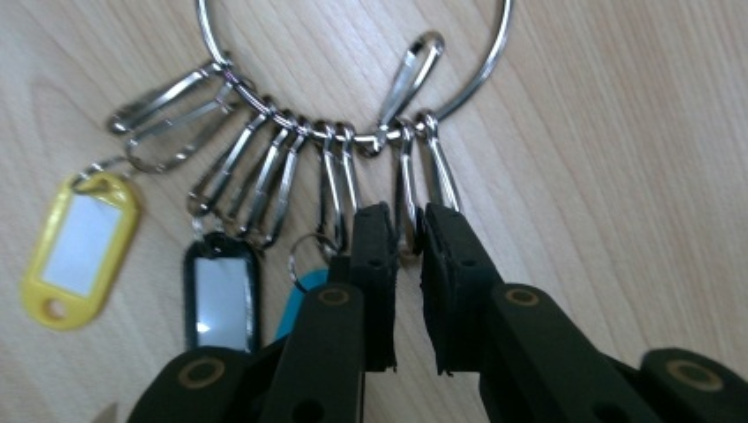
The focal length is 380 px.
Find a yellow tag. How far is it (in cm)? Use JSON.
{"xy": [80, 238], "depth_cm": 10.5}
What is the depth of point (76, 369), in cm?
10.9
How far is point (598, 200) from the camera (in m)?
0.121
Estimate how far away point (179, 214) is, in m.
0.109
